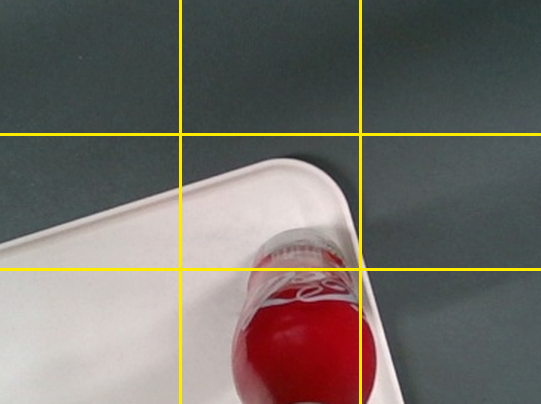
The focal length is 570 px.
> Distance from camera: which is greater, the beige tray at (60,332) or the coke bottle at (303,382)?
beige tray
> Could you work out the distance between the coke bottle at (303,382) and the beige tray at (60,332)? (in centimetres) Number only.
19.1
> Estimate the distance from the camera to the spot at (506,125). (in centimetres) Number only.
29.4
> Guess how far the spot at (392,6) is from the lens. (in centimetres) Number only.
28.7
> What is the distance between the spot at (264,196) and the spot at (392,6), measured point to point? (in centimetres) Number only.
11.3
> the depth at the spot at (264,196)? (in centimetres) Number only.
30.0
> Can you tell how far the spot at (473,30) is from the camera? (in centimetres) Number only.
28.8
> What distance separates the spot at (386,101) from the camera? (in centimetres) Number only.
29.3
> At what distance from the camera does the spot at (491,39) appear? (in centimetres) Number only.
28.9
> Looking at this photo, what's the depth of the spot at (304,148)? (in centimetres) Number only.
29.7
